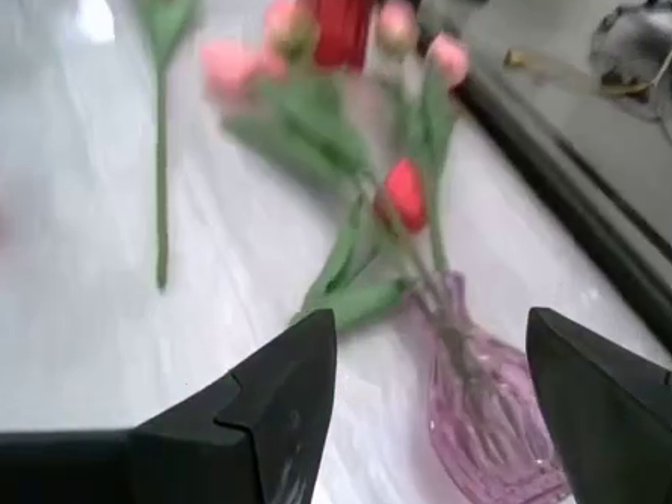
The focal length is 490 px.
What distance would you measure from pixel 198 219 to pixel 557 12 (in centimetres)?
295.2

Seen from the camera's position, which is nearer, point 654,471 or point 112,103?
point 654,471

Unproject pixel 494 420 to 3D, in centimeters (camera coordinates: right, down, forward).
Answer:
(7.0, 7.4, 20.8)

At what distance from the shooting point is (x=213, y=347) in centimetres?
24.6

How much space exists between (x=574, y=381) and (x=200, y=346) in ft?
0.65

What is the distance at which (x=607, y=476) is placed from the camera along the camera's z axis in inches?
2.76

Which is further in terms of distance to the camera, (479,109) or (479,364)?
(479,109)

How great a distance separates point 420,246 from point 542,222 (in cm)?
10.6

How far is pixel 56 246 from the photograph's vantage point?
0.879 ft

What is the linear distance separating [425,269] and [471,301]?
0.121 ft

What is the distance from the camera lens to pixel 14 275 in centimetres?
25.5

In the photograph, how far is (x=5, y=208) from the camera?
27.7 cm

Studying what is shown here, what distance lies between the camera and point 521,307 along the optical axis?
28.7cm

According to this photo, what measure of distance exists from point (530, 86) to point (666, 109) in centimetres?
71.4

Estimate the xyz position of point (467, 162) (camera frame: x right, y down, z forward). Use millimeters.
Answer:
(101, -69, 364)

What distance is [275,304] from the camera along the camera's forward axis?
10.44 inches

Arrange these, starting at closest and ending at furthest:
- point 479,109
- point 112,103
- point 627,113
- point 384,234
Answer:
point 384,234
point 112,103
point 479,109
point 627,113

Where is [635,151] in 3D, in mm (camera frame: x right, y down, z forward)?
(1239, -417, 1893)

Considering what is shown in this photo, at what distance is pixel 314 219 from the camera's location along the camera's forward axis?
306 mm

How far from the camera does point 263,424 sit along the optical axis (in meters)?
0.06

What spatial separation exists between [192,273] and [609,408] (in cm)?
23.3

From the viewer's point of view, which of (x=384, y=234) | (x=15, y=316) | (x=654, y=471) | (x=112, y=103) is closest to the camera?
(x=654, y=471)

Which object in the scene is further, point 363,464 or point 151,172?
point 151,172
